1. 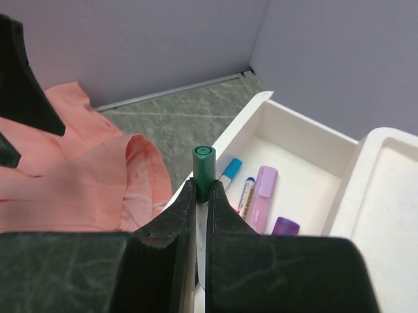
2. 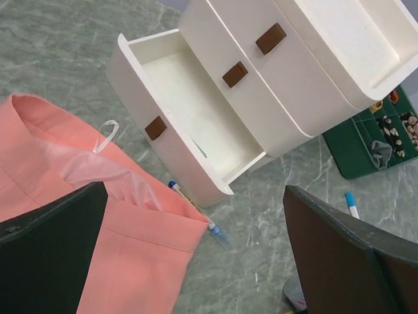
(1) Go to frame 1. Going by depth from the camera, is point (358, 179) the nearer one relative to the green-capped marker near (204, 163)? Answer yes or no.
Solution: no
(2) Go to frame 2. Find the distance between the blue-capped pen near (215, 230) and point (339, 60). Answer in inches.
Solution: Roughly 11in in a straight line.
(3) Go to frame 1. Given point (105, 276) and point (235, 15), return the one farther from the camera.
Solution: Farther: point (235, 15)
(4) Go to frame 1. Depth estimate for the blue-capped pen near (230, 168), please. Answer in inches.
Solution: 12in or so.
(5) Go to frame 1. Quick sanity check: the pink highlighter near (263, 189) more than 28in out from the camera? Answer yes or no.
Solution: no
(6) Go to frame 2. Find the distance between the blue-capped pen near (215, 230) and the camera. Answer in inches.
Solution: Looks like 18in.
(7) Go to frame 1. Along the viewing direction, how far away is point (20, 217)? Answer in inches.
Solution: The depth is 15in.
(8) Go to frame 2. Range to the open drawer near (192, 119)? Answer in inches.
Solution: Looks like 21in.
